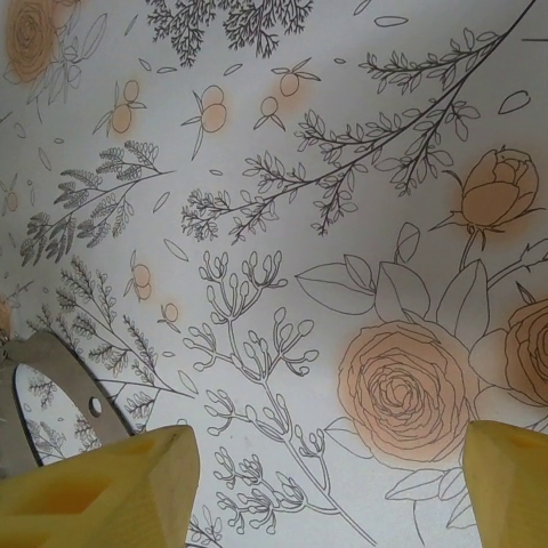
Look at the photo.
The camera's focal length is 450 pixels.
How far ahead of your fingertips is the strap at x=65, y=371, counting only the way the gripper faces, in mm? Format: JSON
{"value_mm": 93}
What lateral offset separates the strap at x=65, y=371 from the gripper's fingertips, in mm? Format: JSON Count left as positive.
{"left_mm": 117}
